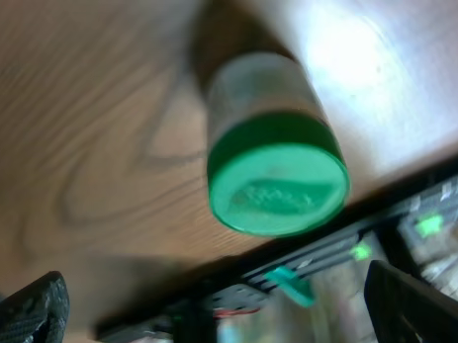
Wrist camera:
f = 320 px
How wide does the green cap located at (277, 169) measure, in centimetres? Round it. 6 centimetres.
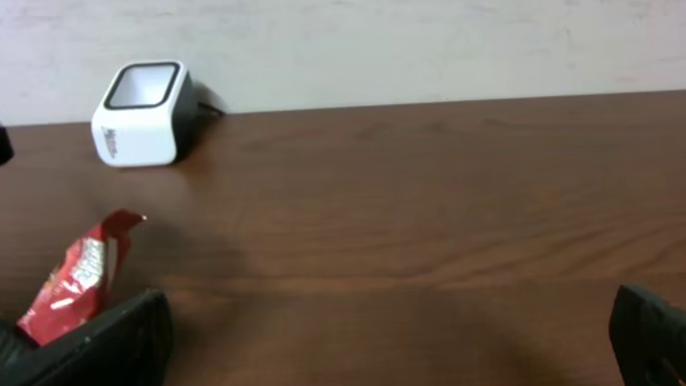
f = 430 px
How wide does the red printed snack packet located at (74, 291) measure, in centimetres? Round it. 2 centimetres.
